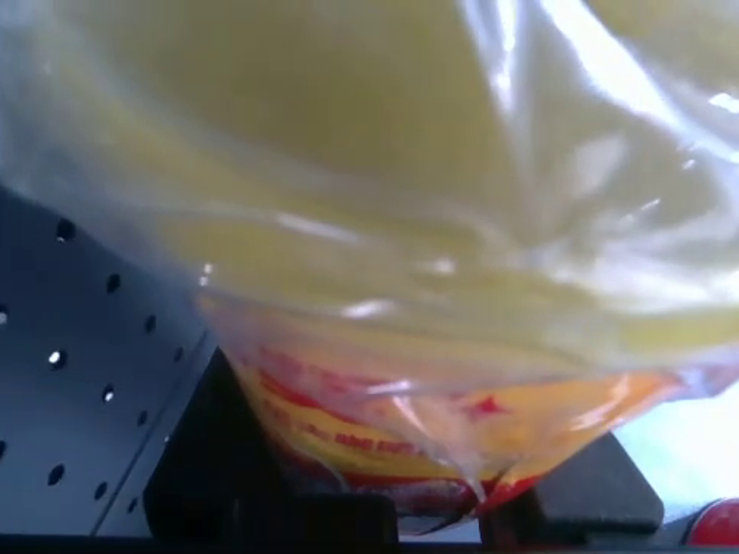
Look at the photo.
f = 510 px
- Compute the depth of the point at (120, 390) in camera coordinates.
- About 14.3cm from the camera.
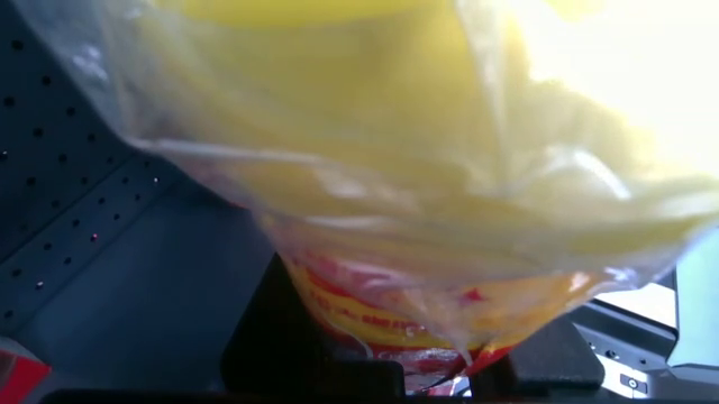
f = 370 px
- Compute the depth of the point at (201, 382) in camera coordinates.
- About 25.9cm from the camera.
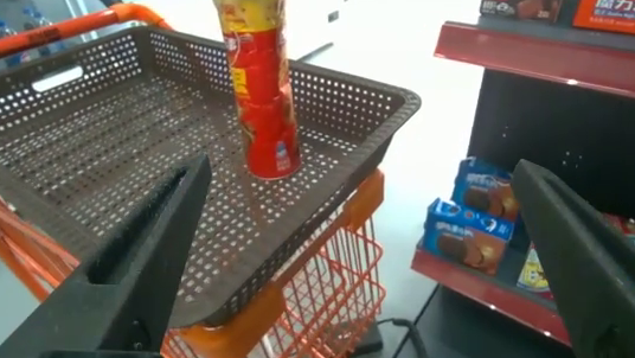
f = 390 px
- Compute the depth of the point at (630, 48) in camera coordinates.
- About 39.0cm from the camera.
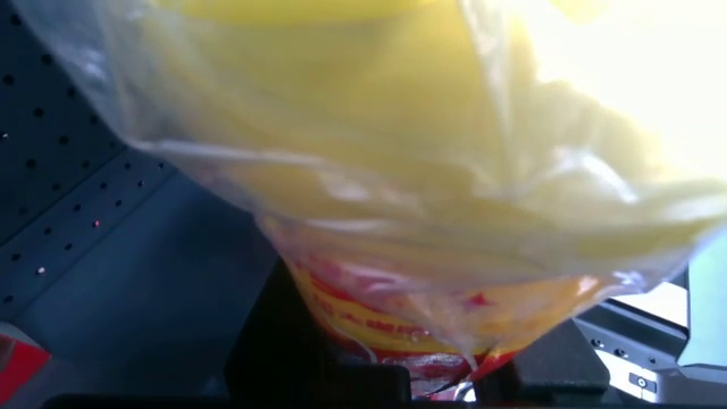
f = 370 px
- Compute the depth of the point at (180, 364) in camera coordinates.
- About 26.0cm from the camera.
